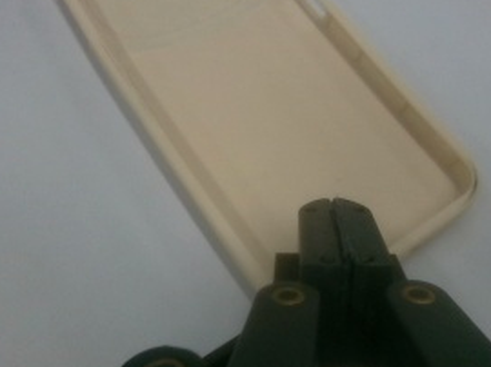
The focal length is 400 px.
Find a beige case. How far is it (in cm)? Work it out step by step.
Pixel: (284, 124)
Edge pixels: (169, 166), (356, 36)
Span in the image = √((356 − 169)² + (166 − 36)²) = 228 px
Physical span ≈ 8.5 cm
Depth = focal length × physical span ÷ span in the image = 400 × 8.5 ÷ 228 = 14.9 cm
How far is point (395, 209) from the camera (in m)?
0.133
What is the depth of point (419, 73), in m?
0.154
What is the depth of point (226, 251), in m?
0.123
